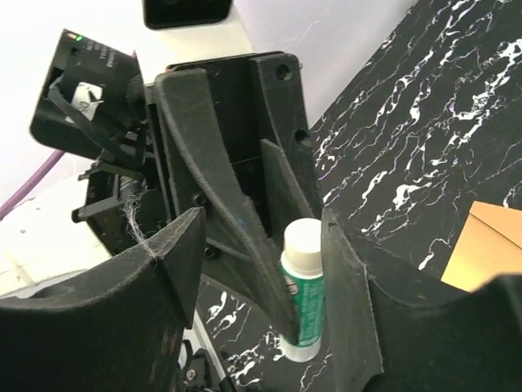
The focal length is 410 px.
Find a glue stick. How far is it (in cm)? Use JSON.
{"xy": [303, 269], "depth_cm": 15.1}
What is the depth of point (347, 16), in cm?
76.2
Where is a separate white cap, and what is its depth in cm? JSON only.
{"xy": [303, 231], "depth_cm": 15.4}
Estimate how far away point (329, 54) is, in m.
0.778
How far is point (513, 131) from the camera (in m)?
0.506
